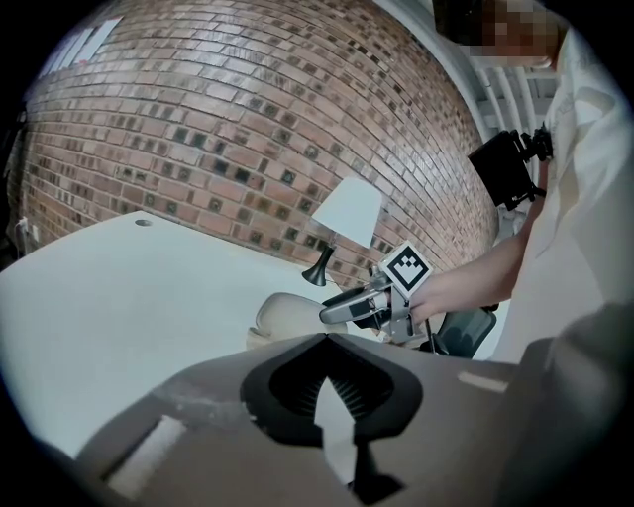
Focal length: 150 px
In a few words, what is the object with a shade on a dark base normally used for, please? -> Lighting up a space
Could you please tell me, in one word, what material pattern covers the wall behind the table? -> Brick
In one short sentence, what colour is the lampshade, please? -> The lampshade is white.
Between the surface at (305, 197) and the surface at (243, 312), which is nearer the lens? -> the surface at (243, 312)
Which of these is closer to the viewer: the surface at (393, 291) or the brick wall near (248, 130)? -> the surface at (393, 291)
